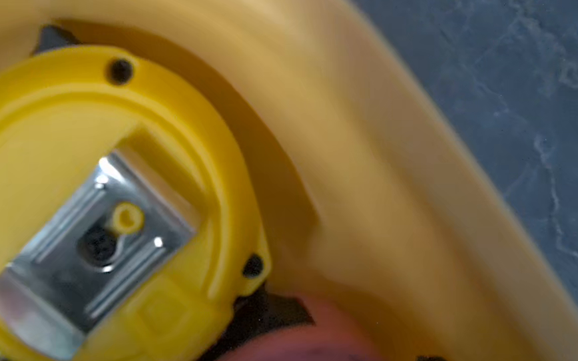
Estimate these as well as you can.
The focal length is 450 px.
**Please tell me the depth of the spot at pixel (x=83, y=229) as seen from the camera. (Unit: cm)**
Measured from the camera, the spot at pixel (x=83, y=229) is 7.4 centimetres away.

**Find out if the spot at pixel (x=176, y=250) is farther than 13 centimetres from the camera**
no

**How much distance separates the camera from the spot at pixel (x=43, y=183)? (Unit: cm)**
Relative to the camera, the spot at pixel (x=43, y=183) sits at a depth of 7.2 centimetres.

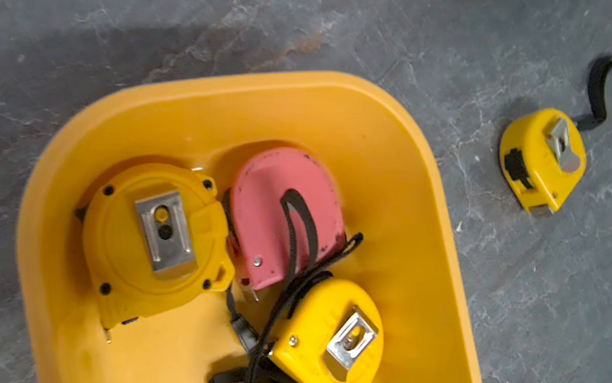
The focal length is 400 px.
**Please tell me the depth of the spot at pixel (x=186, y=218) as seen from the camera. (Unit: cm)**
Measured from the camera, the spot at pixel (x=186, y=218) is 16.0 centimetres away.

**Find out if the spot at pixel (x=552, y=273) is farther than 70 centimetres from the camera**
no

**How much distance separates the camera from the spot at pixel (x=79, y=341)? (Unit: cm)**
Relative to the camera, the spot at pixel (x=79, y=341) sits at a depth of 12.8 centimetres.

